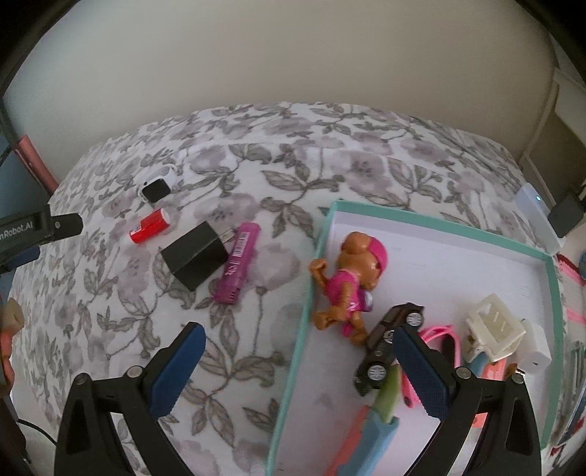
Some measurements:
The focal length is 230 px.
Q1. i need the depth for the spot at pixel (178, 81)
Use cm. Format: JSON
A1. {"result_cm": 35.4}

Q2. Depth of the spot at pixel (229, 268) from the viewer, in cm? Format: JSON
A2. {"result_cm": 19.2}

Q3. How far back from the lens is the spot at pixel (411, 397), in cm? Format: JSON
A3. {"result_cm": 11.8}

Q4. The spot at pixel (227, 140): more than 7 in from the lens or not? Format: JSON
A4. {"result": true}

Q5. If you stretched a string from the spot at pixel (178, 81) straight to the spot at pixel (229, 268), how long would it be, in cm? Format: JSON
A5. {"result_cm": 50.8}

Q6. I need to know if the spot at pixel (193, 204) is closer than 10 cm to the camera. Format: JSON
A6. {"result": false}

